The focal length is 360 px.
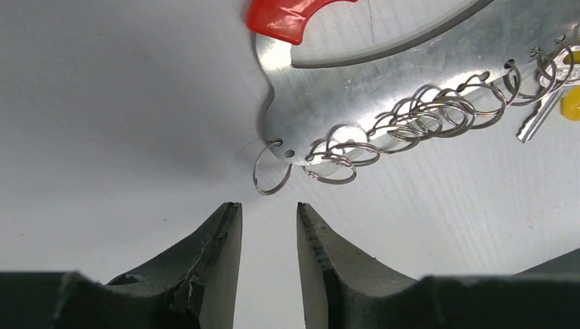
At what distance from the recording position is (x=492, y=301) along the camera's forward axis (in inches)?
1.29

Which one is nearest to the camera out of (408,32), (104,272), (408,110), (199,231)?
(199,231)

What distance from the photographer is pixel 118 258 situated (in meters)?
0.186

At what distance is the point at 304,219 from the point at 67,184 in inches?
4.03

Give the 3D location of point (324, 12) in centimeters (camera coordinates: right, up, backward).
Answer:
(1.2, 5.1, -12.3)

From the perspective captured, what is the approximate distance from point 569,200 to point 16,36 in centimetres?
30.6

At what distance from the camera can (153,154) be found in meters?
0.146

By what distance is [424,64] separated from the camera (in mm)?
146

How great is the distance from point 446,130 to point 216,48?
0.370 ft

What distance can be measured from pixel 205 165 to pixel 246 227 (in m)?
0.049

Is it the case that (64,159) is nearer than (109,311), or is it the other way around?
(109,311)

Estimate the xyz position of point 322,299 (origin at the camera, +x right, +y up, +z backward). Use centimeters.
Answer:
(0.6, -2.5, -6.7)

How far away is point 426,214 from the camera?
217 mm

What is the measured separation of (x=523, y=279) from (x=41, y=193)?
17.1cm

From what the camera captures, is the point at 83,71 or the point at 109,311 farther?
the point at 83,71

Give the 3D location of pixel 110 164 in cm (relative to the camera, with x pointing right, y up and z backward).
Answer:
(-7.4, 0.0, -14.5)

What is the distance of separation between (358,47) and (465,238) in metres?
0.171

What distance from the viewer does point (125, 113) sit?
5.19 inches

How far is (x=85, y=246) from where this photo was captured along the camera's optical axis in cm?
17.4

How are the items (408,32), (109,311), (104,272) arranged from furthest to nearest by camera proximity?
(104,272), (408,32), (109,311)

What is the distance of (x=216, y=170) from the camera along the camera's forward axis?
0.524 feet

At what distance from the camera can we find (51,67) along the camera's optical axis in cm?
11.5

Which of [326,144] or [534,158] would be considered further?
[534,158]
